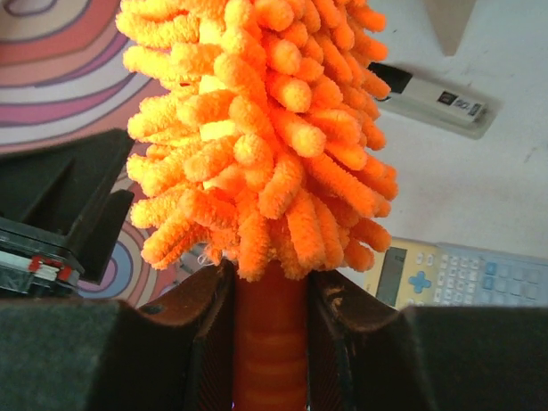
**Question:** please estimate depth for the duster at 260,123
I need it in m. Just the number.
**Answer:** 0.093

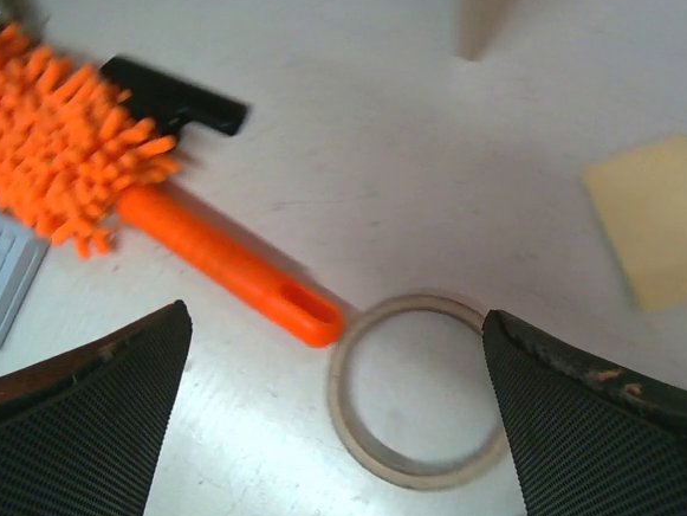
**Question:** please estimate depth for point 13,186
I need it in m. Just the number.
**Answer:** 0.254

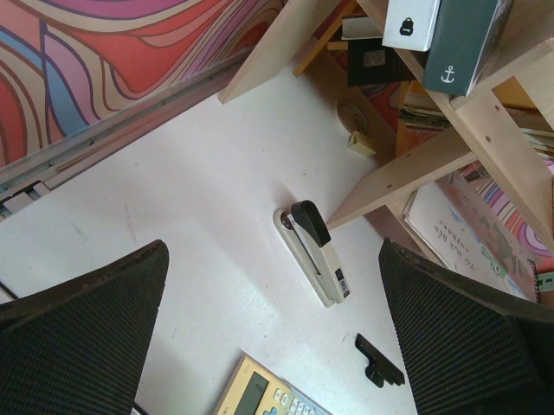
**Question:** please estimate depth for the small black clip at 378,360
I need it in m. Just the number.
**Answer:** 0.481

